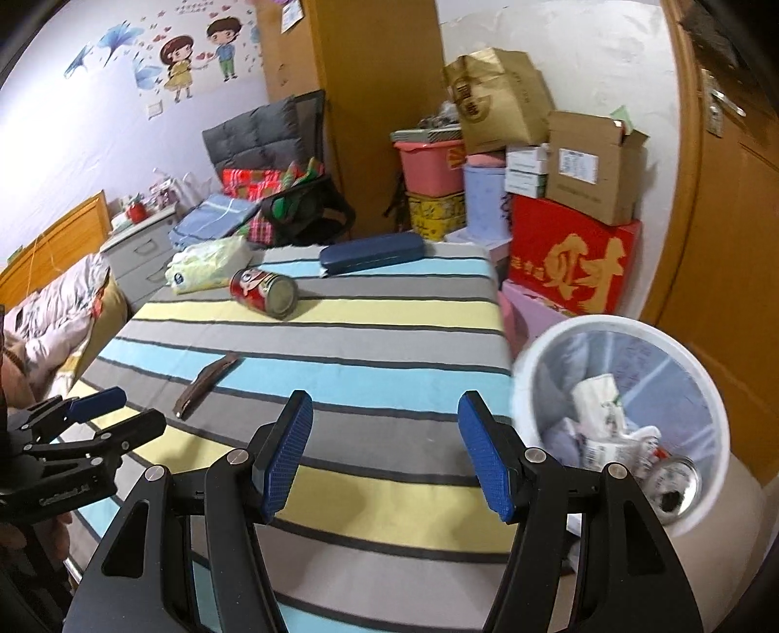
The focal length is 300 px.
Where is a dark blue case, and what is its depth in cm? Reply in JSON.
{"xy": [377, 251], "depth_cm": 39.4}
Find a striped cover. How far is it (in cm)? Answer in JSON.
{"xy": [385, 537], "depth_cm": 14.5}
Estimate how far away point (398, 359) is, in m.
0.263
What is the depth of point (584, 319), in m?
0.260
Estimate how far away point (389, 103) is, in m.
0.871
